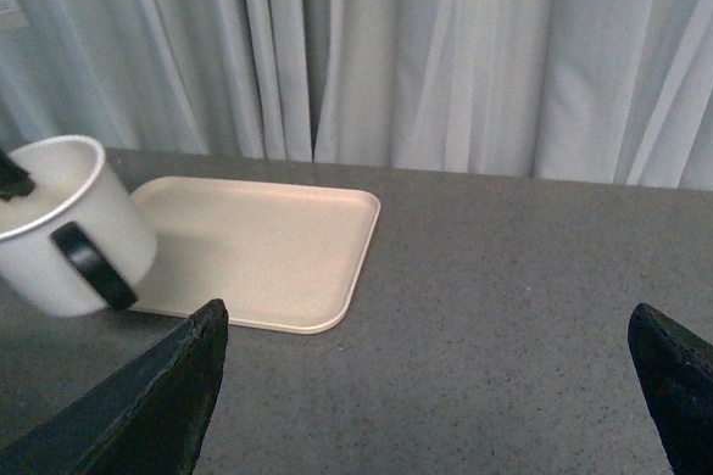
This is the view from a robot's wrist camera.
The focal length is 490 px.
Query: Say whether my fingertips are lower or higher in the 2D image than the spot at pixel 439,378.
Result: Higher
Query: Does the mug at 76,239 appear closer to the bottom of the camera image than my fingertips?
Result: No
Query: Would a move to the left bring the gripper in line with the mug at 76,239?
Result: Yes
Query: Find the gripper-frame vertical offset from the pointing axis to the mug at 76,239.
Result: Down 9.9 cm
